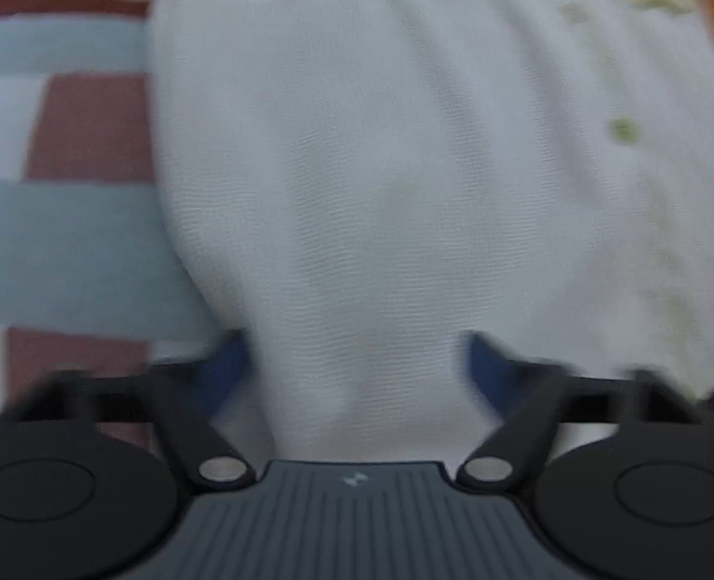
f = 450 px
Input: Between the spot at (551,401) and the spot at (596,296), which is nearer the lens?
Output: It looks like the spot at (551,401) is nearer.
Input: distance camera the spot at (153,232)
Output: Maybe 173 millimeters.
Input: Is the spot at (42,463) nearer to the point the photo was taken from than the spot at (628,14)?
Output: yes
